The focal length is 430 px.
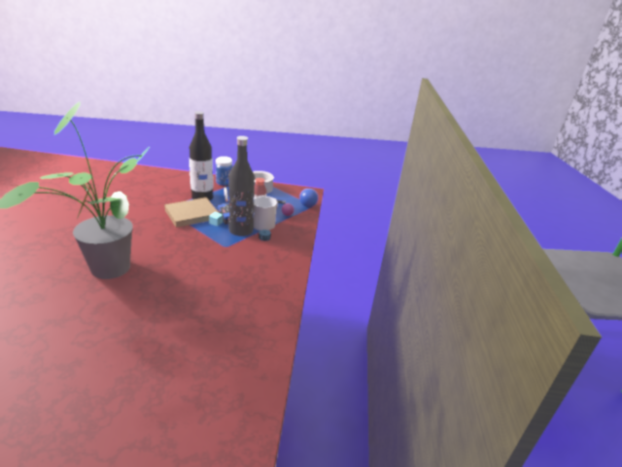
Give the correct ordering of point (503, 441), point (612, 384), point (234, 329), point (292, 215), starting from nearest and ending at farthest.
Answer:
point (503, 441), point (234, 329), point (292, 215), point (612, 384)

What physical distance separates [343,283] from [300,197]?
93.8 cm

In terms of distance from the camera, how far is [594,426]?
1.685 m

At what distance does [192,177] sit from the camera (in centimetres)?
144.1

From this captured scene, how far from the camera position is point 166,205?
1.391 meters

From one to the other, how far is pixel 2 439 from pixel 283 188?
44.82 inches

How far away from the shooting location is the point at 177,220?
1.319 metres

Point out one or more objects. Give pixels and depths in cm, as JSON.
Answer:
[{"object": "bottle", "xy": [241, 192], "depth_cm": 123.9}, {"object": "jar", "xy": [223, 170], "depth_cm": 156.4}, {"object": "ball", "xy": [308, 197], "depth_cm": 148.0}, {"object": "mug", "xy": [264, 214], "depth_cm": 133.0}]

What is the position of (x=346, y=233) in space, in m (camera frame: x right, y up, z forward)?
(0.231, 0.003, 2.782)

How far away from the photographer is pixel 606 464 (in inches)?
61.04

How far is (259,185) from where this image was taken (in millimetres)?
1400

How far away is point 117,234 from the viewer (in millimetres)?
1046

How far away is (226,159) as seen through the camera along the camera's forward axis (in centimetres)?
158.3

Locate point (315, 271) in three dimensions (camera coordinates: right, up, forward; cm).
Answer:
(2.4, -21.5, 238.6)

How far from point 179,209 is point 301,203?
0.415m

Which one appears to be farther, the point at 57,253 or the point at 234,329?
the point at 57,253

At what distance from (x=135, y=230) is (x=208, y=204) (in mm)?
245

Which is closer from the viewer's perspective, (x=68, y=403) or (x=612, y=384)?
(x=68, y=403)
